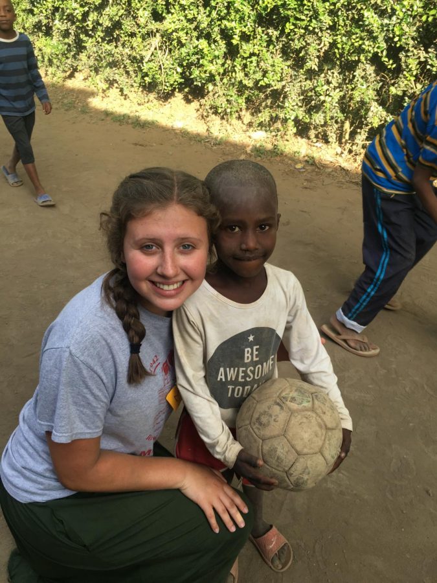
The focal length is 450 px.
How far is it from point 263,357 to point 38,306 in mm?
2435

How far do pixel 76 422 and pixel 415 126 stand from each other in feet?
8.41

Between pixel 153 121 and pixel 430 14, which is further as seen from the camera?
pixel 153 121

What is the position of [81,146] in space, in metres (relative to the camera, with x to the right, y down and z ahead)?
(-2.06, -2.19, 6.84)

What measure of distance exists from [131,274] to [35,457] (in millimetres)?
734

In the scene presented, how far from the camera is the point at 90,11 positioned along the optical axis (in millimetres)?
8508

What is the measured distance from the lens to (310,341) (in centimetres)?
196

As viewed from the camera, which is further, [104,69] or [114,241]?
[104,69]

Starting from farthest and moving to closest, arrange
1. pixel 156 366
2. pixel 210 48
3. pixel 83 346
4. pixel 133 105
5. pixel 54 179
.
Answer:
pixel 133 105, pixel 210 48, pixel 54 179, pixel 156 366, pixel 83 346

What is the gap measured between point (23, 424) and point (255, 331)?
0.93 m

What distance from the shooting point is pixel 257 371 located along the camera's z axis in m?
1.84

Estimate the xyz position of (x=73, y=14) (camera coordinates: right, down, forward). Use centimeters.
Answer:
(-282, -538, 880)

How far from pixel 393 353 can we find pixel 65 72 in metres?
9.25

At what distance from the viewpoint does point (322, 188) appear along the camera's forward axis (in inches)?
235

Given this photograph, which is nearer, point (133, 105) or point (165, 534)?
point (165, 534)

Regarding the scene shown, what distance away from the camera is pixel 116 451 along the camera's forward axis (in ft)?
5.45

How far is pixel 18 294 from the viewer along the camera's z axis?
377 cm

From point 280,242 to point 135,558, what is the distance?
11.8ft

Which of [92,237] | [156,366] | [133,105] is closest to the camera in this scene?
[156,366]

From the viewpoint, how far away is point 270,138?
7082 millimetres

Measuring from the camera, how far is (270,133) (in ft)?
23.4

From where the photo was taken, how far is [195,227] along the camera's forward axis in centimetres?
149

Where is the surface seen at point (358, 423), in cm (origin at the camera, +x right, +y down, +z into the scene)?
(90, 85, 290)
